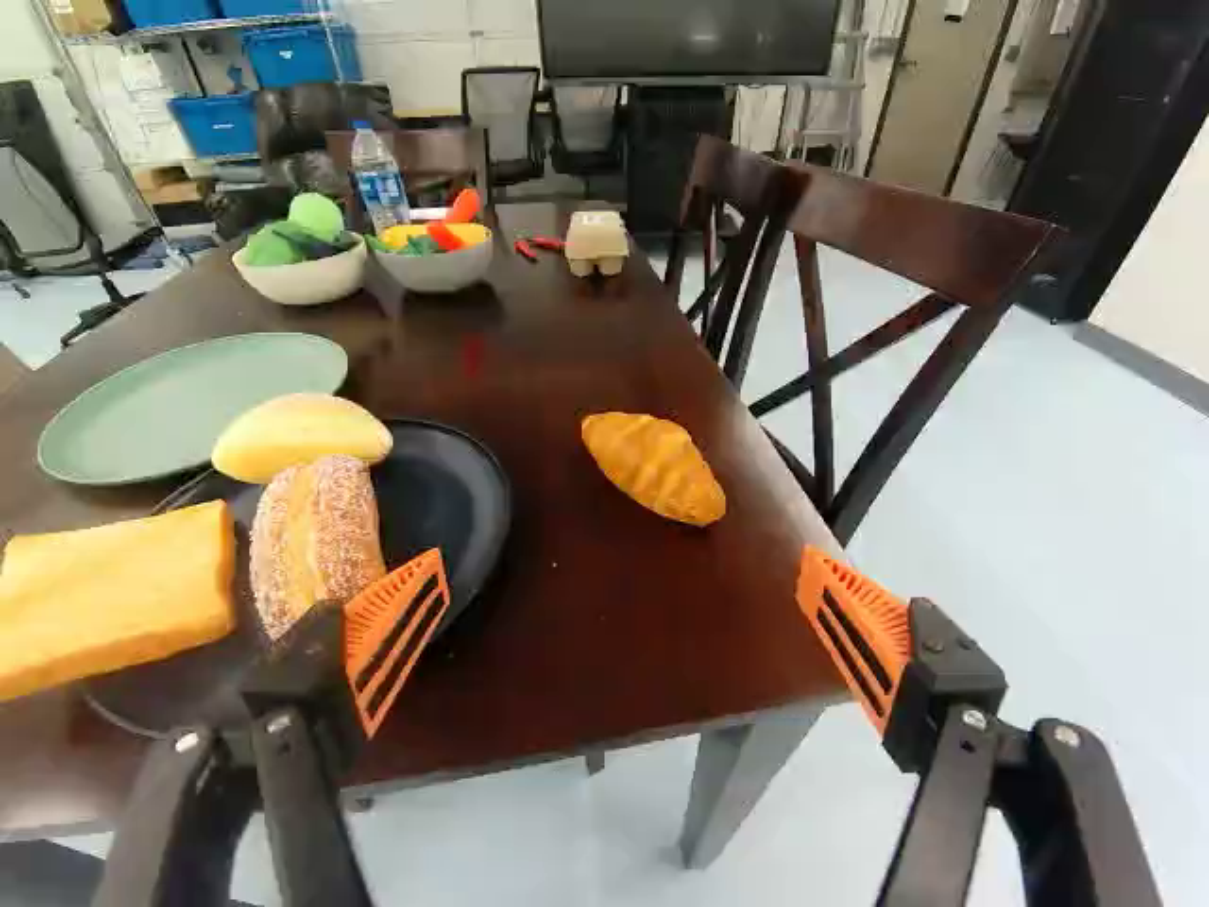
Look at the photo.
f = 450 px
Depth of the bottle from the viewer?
67 centimetres

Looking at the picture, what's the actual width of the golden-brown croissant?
6 centimetres

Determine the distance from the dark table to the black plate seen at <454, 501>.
16 centimetres

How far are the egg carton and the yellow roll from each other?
52 centimetres

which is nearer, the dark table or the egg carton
the dark table

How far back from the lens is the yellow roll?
32 centimetres

